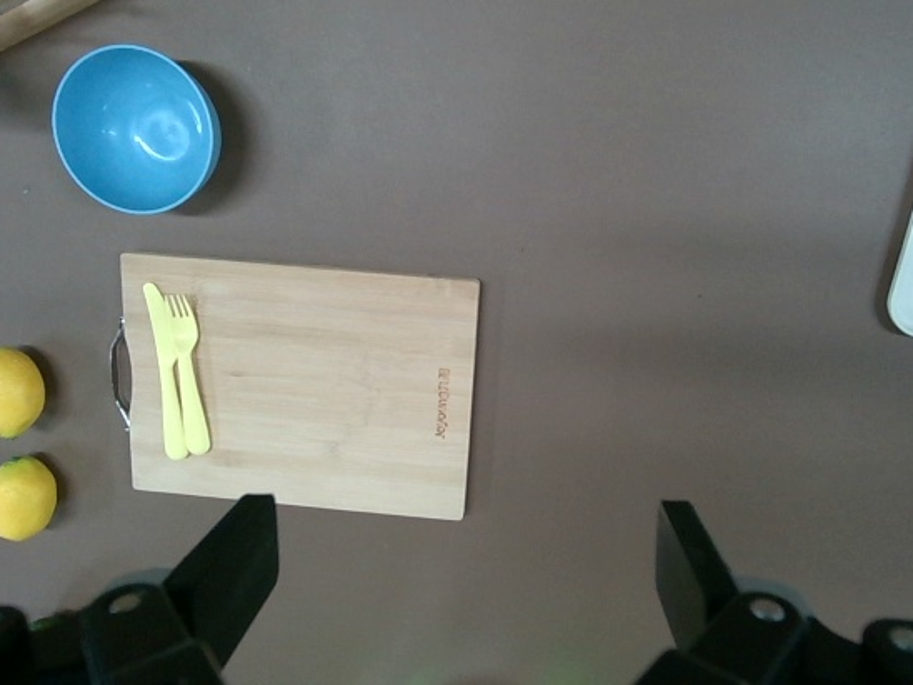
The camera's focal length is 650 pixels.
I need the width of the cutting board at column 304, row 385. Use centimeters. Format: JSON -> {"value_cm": 32.5}
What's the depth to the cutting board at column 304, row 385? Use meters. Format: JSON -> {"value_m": 0.608}
